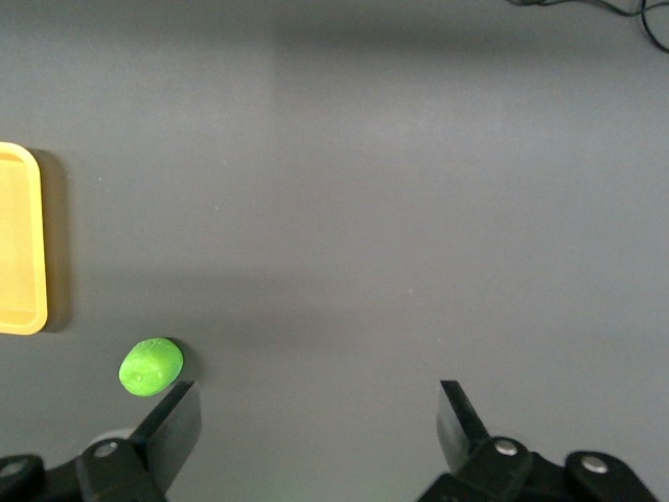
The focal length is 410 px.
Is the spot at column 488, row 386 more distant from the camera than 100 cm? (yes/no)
No.
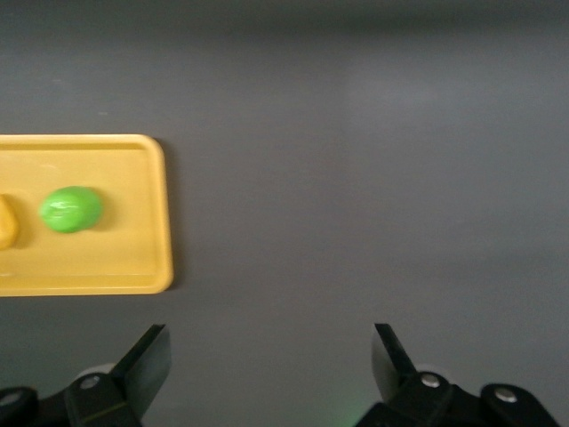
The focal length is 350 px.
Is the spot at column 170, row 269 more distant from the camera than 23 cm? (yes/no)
Yes.
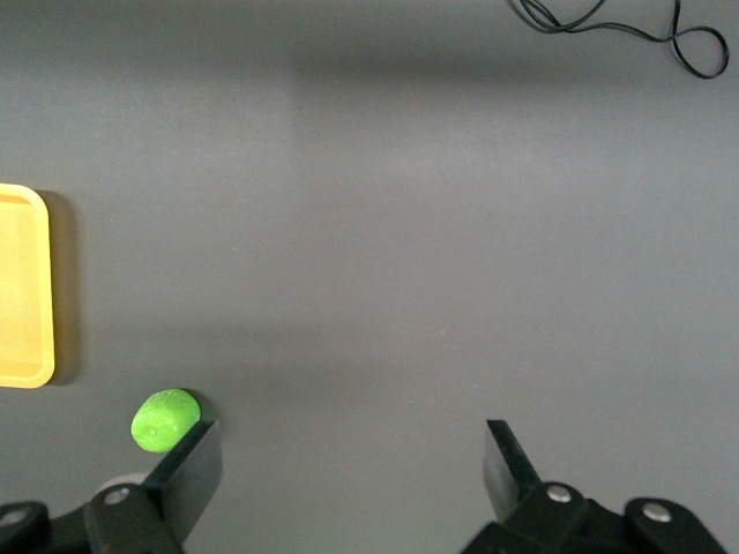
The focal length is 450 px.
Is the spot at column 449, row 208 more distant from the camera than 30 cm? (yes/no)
Yes.
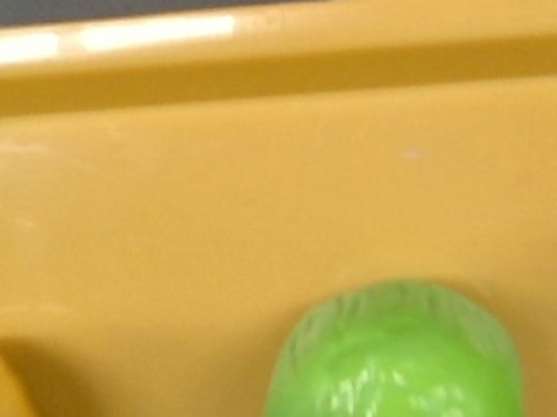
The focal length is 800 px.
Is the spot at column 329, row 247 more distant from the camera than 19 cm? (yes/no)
Yes.
